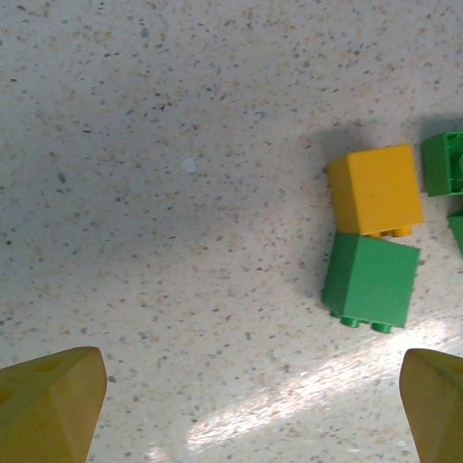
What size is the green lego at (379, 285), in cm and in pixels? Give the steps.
Real size ≈ 4.1 cm
Edge pixels: (327, 274), (411, 292)
Size in pixels = √((411 − 327)² + (292 − 274)²) = 86 px
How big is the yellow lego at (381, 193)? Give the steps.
Real size ≈ 4.2 cm
Edge pixels: (332, 201), (417, 188)
Size in pixels = √((417 − 332)² + (201 − 188)²) = 86 px
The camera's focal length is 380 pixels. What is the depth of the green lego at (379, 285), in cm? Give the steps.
Depth = focal length × real size / size in pixels = 380 × 4.1 / 86 = 18.1 cm
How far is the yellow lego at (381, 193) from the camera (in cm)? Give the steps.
Depth = focal length × real size / size in pixels = 380 × 4.2 / 86 = 18.6 cm
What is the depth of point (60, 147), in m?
0.187
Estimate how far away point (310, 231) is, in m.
0.201
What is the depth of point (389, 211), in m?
0.173
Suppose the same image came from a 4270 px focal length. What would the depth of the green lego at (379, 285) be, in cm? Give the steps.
Depth = focal length × real size / size in pixels = 4270 × 4.1 / 86 = 203.6 cm
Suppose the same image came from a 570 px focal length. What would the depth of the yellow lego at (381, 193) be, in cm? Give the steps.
Depth = focal length × real size / size in pixels = 570 × 4.2 / 86 = 27.8 cm
